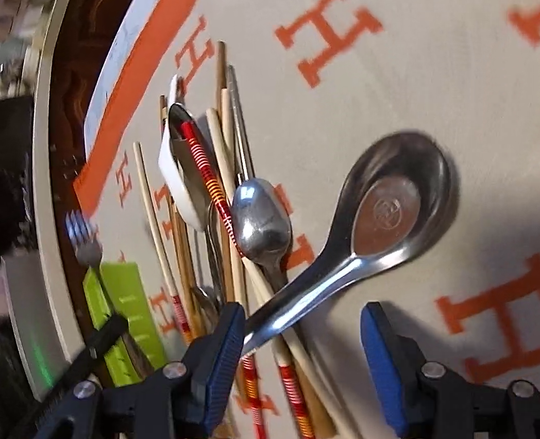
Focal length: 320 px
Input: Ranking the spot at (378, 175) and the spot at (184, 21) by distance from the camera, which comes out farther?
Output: spot at (184, 21)
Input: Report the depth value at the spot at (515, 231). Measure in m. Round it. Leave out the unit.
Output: 0.08
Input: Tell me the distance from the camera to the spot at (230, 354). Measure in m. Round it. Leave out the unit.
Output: 0.09
